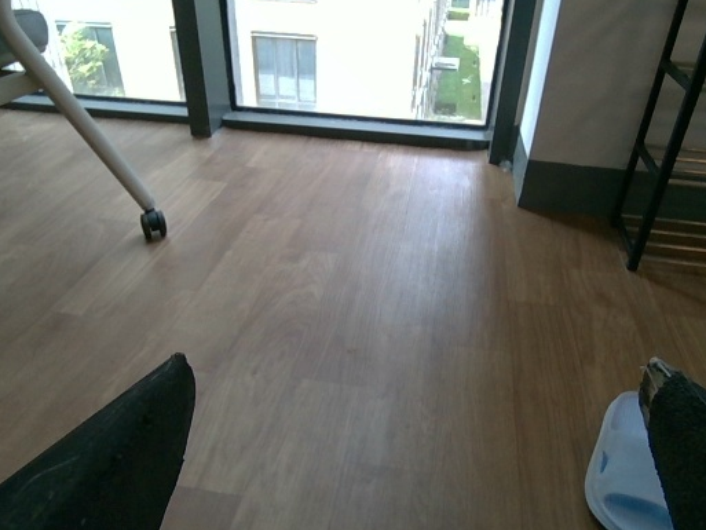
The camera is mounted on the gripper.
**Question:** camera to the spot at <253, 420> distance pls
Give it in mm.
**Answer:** 696

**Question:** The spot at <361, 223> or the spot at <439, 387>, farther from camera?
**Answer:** spot at <361, 223>

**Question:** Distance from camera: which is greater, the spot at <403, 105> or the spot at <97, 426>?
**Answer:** spot at <403, 105>

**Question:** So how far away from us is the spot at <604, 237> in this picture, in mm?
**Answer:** 1076

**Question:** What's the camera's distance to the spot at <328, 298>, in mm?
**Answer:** 918

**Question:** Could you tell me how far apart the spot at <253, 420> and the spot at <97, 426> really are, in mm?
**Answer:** 647

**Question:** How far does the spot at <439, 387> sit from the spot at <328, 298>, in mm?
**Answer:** 262

